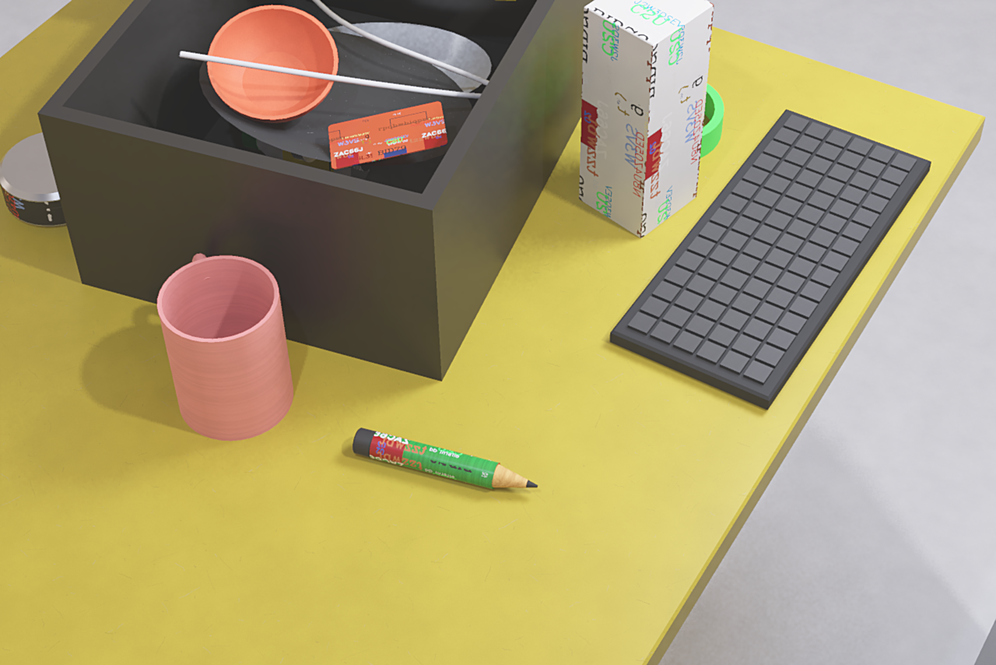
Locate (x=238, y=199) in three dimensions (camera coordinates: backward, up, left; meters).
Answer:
(-1.235, 0.093, 0.181)

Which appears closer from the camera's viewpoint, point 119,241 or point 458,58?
point 119,241

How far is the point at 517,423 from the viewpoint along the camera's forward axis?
4.159 ft

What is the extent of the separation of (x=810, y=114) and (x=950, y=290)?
1.009 metres

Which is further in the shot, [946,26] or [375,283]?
[946,26]

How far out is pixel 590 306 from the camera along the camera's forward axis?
1.347 meters

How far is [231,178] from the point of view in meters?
1.222

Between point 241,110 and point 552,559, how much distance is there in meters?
0.409

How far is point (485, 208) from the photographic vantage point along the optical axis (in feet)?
4.241

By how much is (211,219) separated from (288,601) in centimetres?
28.2

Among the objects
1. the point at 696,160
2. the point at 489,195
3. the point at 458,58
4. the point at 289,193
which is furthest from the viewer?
the point at 458,58

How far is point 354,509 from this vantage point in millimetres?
1216

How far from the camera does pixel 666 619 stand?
1151 millimetres

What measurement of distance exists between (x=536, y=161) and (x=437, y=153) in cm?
9.8

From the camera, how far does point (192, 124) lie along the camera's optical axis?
1.456 metres

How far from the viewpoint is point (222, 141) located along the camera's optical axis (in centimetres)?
148.0

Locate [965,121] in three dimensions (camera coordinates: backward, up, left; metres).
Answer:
(-1.490, 0.178, -0.393)
